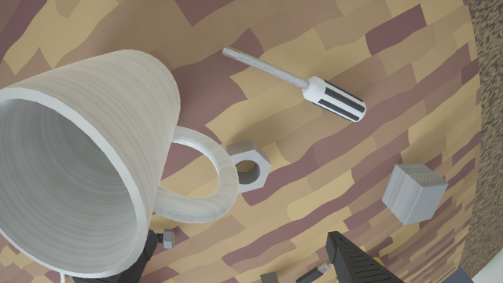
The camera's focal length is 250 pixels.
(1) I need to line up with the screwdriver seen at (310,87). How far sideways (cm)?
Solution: 4.5 cm to the right
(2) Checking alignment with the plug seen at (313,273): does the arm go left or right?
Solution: right
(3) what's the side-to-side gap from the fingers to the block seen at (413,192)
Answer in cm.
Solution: 15.2 cm to the right
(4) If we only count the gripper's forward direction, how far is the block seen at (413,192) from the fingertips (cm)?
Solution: roughly 6.2 cm
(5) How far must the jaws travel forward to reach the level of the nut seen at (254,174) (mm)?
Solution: roughly 61 mm
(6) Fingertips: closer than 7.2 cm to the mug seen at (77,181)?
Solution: no
